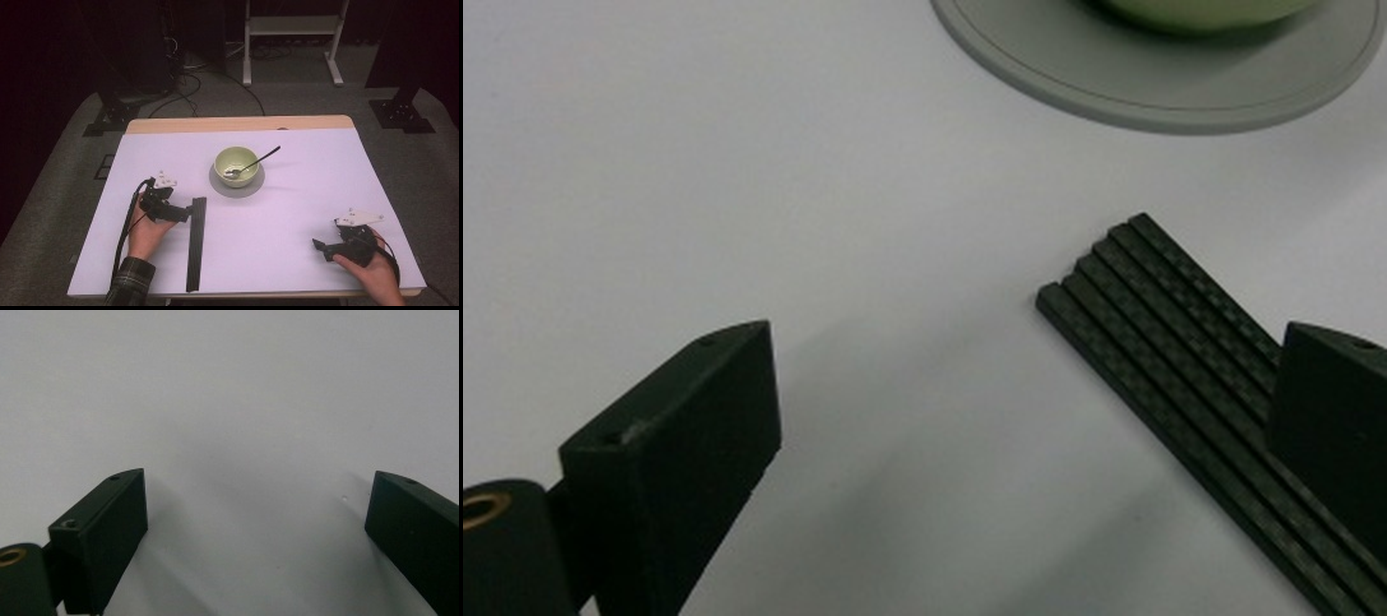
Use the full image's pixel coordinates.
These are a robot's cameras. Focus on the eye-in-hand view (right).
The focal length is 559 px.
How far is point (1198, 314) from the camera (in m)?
0.131
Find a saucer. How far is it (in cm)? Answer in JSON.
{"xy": [1162, 98], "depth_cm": 16.4}
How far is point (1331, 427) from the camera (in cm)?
7.8
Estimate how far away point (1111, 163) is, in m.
0.158
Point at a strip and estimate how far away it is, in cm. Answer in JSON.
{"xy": [1185, 373], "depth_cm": 12.4}
